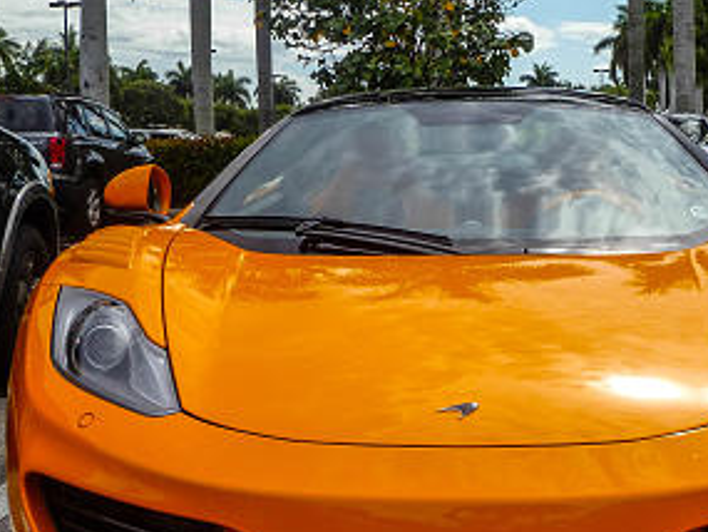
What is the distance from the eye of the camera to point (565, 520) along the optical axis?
6.60 feet

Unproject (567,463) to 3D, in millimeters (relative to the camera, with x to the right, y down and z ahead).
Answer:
(361, 333, 2076)

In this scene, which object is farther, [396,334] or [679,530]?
[396,334]

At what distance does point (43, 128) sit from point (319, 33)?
3387 millimetres

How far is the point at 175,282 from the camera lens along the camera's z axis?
9.06 ft

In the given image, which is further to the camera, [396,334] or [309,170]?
[309,170]

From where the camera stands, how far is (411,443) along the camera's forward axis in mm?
2138

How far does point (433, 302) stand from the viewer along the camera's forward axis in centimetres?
259

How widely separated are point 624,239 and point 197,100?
23.7 metres

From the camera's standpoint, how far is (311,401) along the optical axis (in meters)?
2.26

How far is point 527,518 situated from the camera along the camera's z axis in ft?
6.61

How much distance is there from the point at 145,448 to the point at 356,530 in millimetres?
431

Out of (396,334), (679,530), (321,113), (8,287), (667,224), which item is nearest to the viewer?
(679,530)

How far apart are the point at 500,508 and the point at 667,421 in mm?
358

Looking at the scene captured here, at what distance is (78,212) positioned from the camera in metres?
13.4

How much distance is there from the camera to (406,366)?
2.34 m

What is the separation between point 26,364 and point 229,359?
16.9 inches

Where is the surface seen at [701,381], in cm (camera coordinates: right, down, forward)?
(64, 21, 226)

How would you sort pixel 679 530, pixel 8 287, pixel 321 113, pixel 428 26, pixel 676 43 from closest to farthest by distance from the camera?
pixel 679 530 → pixel 321 113 → pixel 8 287 → pixel 428 26 → pixel 676 43

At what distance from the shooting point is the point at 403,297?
8.61 ft

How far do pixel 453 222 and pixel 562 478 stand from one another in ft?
4.00

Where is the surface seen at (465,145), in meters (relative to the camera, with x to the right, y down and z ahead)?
(0.32, -0.34, 3.52)

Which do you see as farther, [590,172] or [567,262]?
[590,172]
